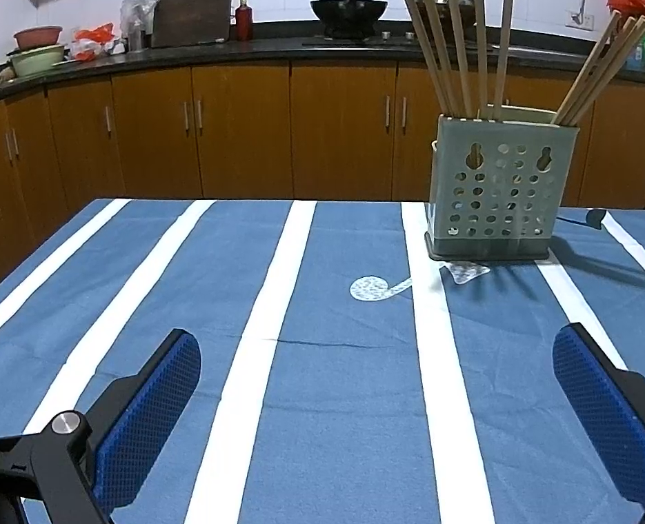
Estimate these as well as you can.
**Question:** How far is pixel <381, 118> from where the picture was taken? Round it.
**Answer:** 145cm

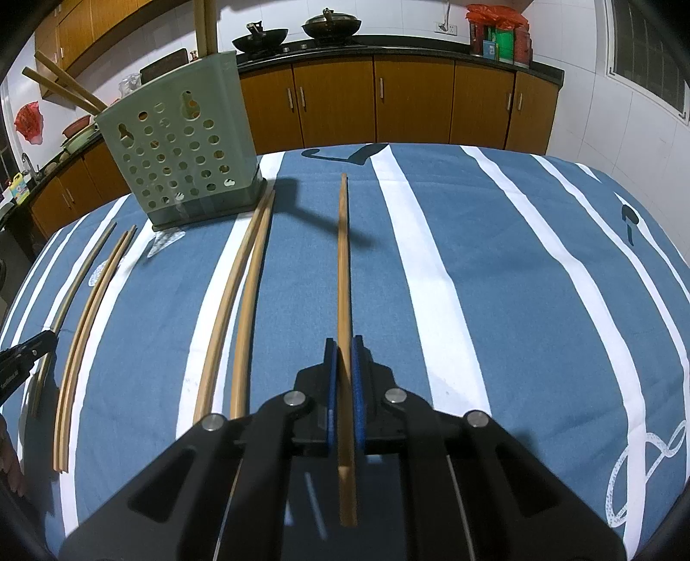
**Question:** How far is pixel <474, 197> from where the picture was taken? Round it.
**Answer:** 22cm

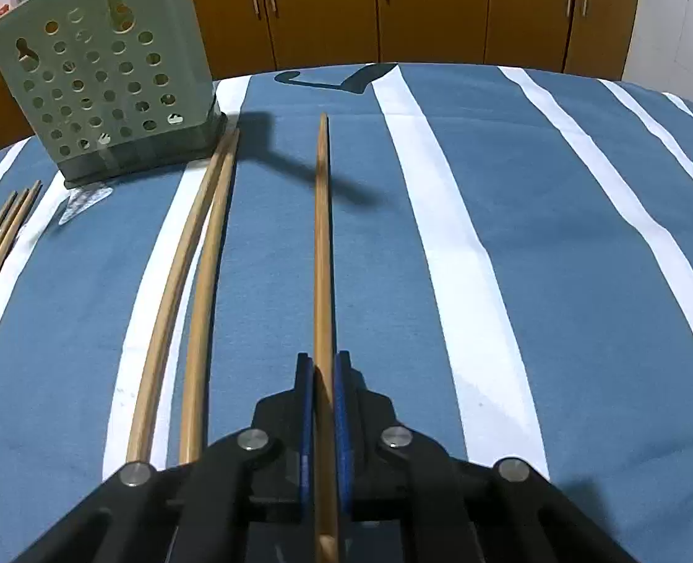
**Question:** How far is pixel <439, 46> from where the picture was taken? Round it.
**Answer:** 119cm

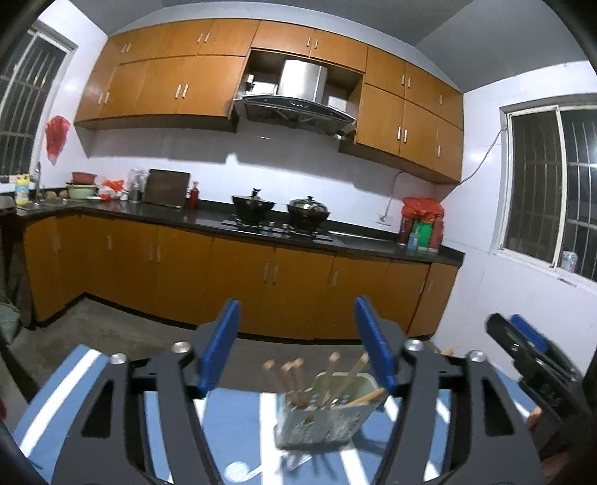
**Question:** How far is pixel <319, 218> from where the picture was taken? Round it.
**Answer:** 160cm

